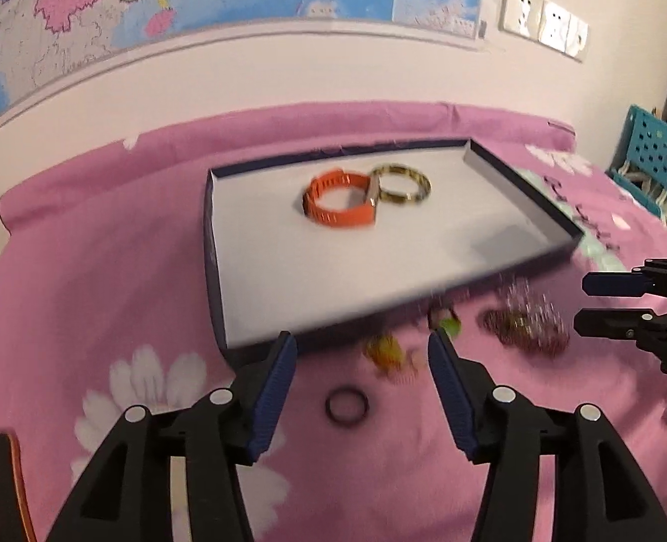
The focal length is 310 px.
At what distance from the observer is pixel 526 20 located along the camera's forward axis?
0.28 meters

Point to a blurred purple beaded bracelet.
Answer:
(529,326)

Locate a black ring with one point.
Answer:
(347, 407)

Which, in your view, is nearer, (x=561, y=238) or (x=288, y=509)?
(x=288, y=509)

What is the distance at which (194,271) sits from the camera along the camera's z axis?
206 mm

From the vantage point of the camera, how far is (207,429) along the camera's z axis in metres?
0.07

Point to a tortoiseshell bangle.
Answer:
[403, 183]

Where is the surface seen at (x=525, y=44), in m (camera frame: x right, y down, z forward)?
(0.298, -0.363, 0.317)

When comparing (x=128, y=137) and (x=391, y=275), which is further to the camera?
(x=128, y=137)

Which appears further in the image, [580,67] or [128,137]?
[580,67]

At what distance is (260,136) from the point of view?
330 mm

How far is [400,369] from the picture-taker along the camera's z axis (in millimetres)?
162

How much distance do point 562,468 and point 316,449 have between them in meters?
0.11

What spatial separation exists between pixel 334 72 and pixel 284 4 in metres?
0.11

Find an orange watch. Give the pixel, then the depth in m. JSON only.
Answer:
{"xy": [338, 198], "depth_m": 0.264}

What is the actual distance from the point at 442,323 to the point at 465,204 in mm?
146

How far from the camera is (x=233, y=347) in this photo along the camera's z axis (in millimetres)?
140

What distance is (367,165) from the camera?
0.29 m

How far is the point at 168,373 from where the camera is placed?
15.4 centimetres

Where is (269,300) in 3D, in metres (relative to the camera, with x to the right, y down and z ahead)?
(-0.040, 0.018, 0.191)

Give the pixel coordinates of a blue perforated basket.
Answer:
[653,146]

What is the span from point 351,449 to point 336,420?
17mm
